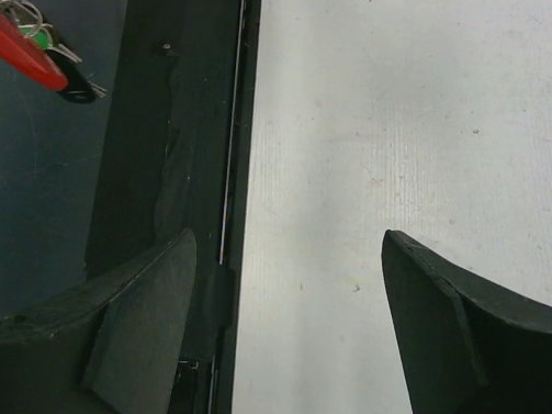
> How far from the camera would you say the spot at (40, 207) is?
45.6 centimeters
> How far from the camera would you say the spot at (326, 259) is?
40.0 centimeters
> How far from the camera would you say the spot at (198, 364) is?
39.5 centimeters
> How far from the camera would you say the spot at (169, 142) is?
45.2 centimeters
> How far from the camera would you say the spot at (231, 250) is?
41.8 centimeters
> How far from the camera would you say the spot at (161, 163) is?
44.7 centimeters
